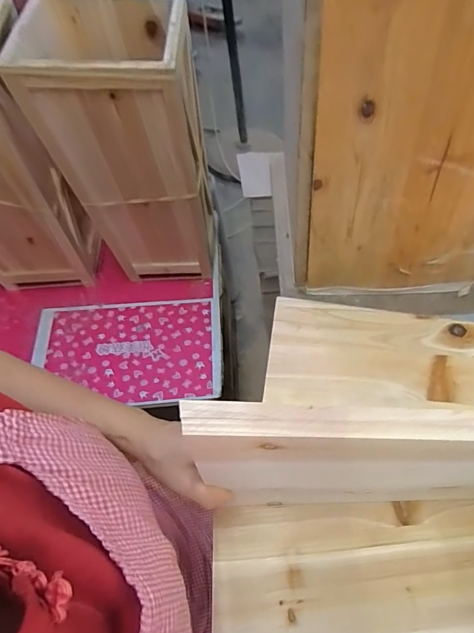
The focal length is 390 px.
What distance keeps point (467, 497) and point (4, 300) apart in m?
1.093

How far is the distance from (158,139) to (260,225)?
35.9cm

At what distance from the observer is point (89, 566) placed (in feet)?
0.663

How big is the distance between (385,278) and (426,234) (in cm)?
9.2

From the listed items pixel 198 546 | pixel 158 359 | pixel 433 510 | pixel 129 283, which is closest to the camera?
pixel 433 510

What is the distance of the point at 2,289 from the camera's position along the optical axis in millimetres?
1090

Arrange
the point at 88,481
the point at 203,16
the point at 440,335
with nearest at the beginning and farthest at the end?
the point at 88,481 < the point at 440,335 < the point at 203,16

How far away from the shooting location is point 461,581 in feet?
1.112

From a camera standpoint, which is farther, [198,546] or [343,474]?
[198,546]

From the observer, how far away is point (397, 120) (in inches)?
18.10

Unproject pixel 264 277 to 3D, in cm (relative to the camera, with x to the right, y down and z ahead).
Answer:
(9.6, -9.3, 122.8)

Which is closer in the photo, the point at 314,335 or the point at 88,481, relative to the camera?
the point at 88,481

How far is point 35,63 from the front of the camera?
728mm

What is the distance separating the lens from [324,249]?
596 mm

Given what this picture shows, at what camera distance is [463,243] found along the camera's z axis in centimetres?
56.8

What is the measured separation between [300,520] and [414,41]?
1.635 ft

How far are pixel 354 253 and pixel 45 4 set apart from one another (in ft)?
2.208

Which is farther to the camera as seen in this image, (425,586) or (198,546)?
(198,546)

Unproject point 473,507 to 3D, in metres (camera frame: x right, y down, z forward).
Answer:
(0.288, 0.231, 0.387)

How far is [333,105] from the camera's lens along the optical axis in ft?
1.520

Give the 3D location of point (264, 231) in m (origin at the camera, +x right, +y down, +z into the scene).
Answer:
(0.090, -0.204, 1.135)

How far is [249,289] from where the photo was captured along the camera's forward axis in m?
1.677

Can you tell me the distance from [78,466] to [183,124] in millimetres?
648
